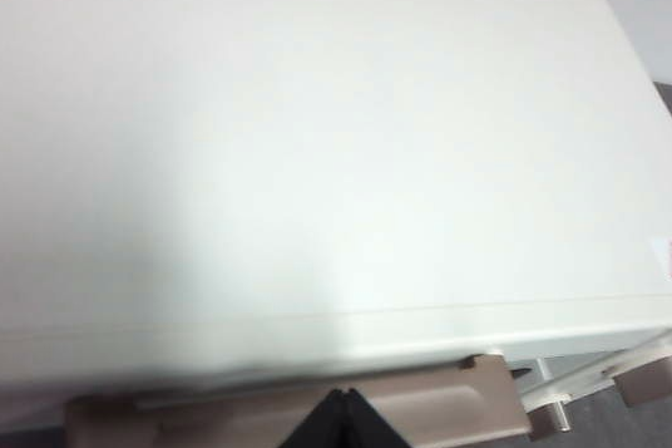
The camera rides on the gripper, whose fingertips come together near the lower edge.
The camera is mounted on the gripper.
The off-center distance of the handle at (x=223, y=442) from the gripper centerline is 32 mm to the left.
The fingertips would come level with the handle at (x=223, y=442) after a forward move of 19 mm.
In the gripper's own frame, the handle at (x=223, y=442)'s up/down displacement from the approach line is 17 mm down.
